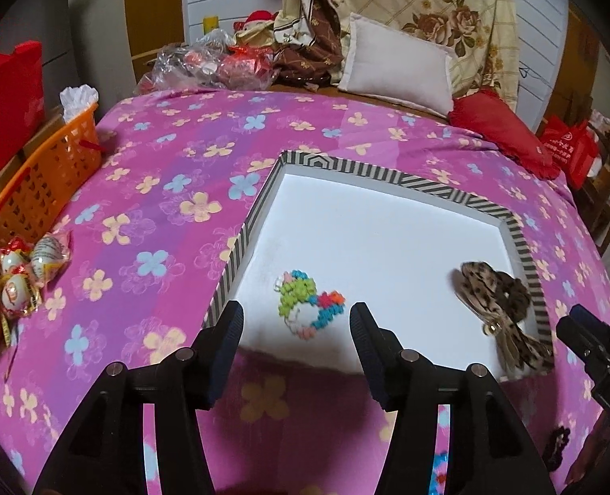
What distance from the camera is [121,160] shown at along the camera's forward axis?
1.077 ft

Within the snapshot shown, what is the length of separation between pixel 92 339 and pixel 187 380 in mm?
192

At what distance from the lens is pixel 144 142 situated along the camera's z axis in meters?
0.359

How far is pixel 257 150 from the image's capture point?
13.65 inches

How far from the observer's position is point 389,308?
0.204 meters

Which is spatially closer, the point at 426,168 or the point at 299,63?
the point at 426,168

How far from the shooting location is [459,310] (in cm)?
20.6

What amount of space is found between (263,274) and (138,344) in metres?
0.131

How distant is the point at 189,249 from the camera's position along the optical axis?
9.03 inches

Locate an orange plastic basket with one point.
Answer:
[46,176]

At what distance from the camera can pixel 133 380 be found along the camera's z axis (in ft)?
0.202

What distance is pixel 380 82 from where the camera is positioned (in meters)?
0.634

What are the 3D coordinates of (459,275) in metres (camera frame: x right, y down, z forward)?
(0.168, 0.030, 0.230)

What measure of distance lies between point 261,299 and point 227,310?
0.322ft

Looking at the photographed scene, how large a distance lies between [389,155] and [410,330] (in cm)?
26.2

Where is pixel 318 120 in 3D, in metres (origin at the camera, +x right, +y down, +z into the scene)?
(0.027, -0.244, 0.429)

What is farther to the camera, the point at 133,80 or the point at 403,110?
the point at 133,80

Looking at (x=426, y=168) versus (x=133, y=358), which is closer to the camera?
(x=133, y=358)
